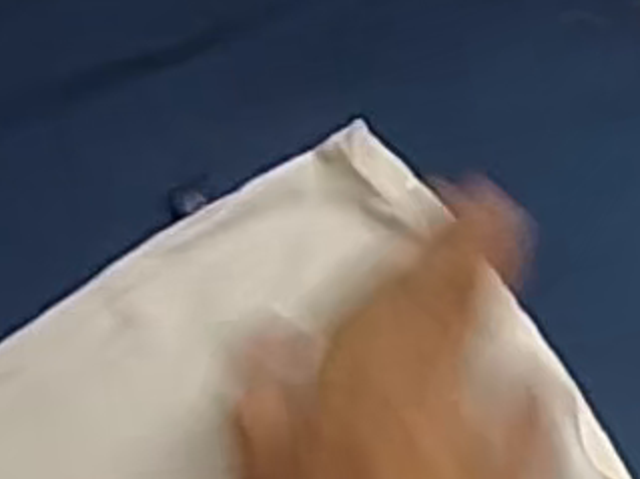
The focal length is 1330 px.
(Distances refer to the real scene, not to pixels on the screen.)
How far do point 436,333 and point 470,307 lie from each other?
14mm

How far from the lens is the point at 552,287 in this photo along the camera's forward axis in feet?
1.49

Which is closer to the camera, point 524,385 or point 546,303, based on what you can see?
point 524,385

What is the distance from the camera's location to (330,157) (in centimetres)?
47.8

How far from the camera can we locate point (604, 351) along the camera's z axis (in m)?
0.44

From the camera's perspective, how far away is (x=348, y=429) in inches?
13.81

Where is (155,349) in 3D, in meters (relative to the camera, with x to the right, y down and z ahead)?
(-0.055, 0.038, 0.466)

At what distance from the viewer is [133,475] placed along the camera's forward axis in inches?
17.67

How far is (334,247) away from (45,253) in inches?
5.61

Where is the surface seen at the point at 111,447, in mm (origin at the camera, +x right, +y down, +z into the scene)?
(-68, 70, 454)

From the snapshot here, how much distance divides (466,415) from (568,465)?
0.217 feet

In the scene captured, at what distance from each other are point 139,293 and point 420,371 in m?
0.15

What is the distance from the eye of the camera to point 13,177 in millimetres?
560

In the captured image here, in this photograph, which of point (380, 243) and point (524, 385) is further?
point (380, 243)

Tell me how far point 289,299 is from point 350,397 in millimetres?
121

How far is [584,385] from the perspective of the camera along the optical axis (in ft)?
1.43

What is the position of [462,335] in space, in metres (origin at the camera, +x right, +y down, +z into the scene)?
(0.039, 0.026, 0.364)

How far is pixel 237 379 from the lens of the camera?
1.279ft

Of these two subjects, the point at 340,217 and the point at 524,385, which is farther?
the point at 340,217

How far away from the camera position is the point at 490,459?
357 mm

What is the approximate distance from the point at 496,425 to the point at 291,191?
14.9 cm
